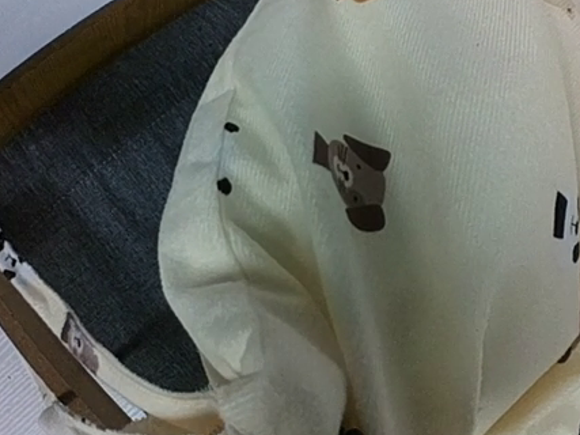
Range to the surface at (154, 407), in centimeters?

approx. 10.5 centimeters

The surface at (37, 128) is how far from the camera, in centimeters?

approx. 25.0 centimeters

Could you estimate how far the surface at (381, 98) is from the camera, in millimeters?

approx. 131 millimeters

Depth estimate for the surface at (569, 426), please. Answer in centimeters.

approx. 12.9 centimeters

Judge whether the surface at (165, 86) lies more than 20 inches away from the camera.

no

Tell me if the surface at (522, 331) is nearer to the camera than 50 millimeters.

no

